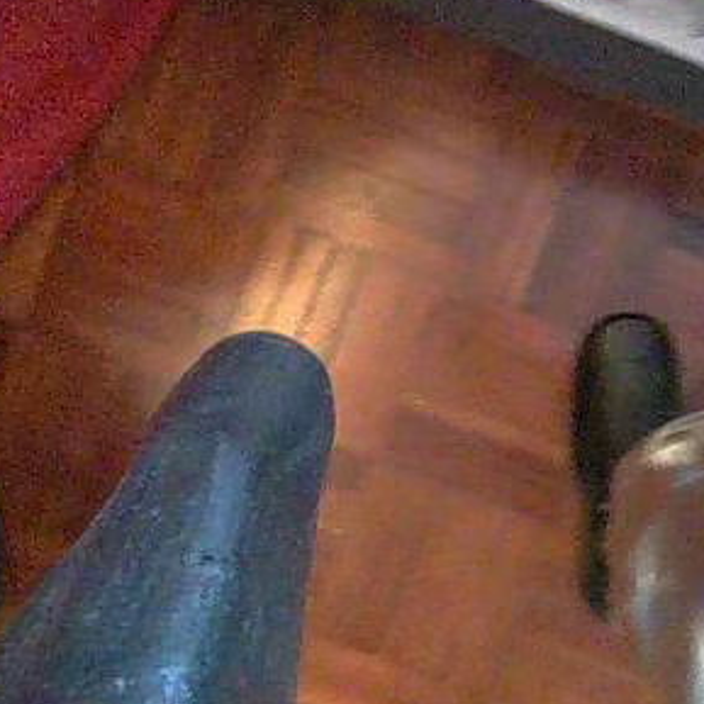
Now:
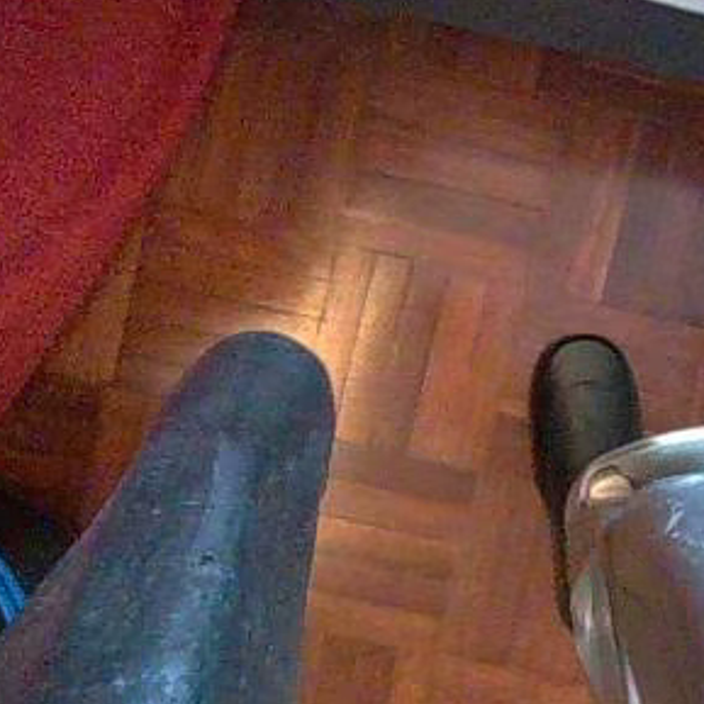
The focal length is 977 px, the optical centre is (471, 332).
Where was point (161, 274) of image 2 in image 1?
[91, 221]
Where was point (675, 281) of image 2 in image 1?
[597, 295]
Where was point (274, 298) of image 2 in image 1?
[206, 261]
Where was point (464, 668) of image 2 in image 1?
[337, 650]
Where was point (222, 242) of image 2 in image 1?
[154, 198]
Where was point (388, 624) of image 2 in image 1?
hidden
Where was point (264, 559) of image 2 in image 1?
on the gripper
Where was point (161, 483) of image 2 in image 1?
on the gripper
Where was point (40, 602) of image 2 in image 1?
on the gripper
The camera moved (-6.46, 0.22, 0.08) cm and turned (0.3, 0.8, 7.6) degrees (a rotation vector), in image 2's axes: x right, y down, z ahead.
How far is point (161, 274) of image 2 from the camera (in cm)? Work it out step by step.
Match in image 1: (91, 221)
Lens distortion: small
Without the rotation = (91, 221) rotated by (-0.3, -0.8, -7.6) degrees = (64, 278)
Parallax in x = 64 - 161 = -97 px
Pixels from centre = 64 - 471 = -407 px
Depth = (focal length * move right - pixels from centre * move ahead) / parallax = (977 * (-6.46) - (-407) * 0.08) / (-97) = (-6311.42 - (-32.56)) / (-97) = -6278.86 / (-97) = 64.7 cm
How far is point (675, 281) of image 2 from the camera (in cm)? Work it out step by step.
Match in image 1: (597, 295)
Lens distortion: small
Without the rotation = (597, 295) rotated by (-0.3, -0.8, -7.6) degrees = (578, 285)
Parallax in x = 578 - 675 = -97 px
Pixels from centre = 578 - 471 = 107 px
Depth = (focal length * move right - pixels from centre * move ahead) / parallax = (977 * (-6.46) - 107 * 0.08) / (-97) = (-6311.42 - 8.56) / (-97) = -6319.98 / (-97) = 65.2 cm
